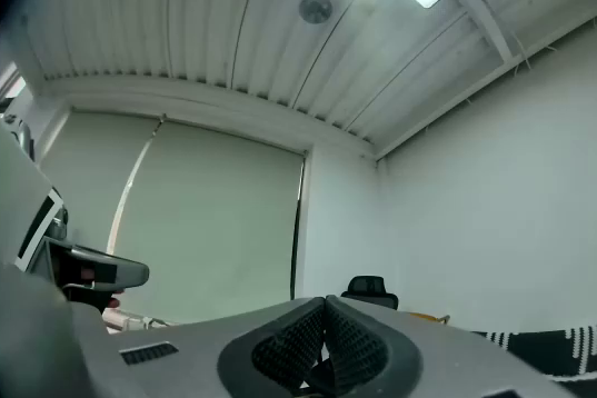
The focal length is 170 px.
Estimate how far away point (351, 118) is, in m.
2.049
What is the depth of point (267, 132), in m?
1.847
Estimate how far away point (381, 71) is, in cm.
140.6
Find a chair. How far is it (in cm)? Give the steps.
Position in the image: (369, 290)
Edge pixels: (348, 283), (395, 295)
Size in the image = √((395 - 348)² + (295 - 283)²) = 49 px
Actual size ≈ 45.6 cm
Depth = focal length · actual size / size in the image = 170 · 45.6 / 49 = 158.2 cm
